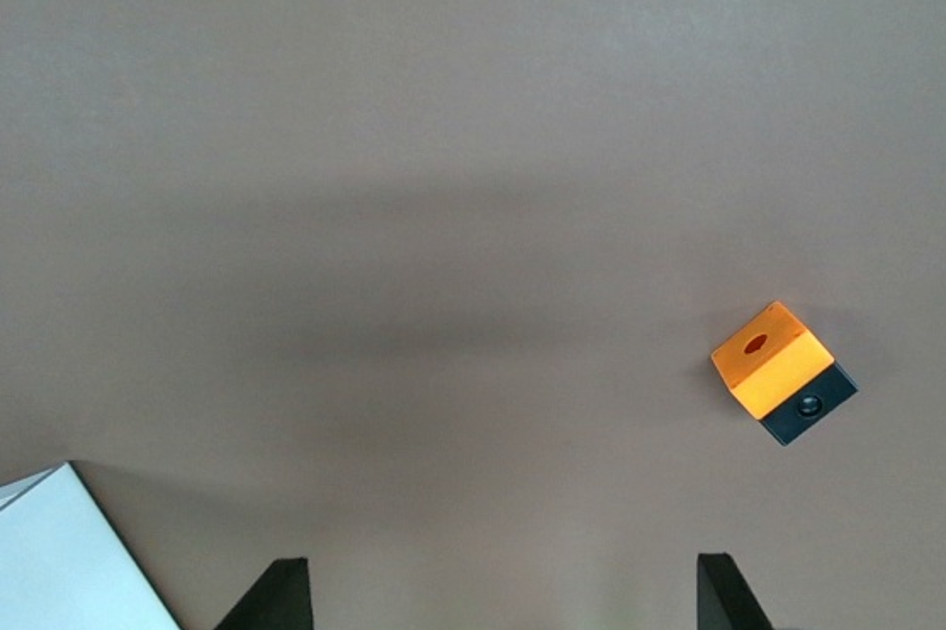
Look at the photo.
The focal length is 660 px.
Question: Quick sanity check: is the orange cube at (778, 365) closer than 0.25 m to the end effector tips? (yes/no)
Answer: no

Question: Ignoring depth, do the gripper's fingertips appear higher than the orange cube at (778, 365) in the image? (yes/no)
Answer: no

